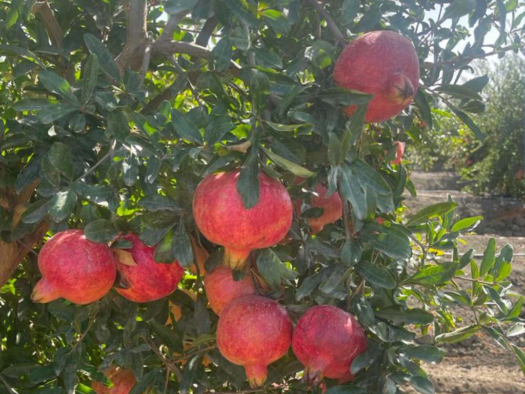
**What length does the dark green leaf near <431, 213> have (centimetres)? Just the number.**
6.0

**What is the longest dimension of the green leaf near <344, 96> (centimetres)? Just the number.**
5.1

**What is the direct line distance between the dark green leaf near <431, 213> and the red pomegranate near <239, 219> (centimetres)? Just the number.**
29.9

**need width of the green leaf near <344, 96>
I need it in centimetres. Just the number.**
1.6

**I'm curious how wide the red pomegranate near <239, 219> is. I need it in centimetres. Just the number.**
9.0

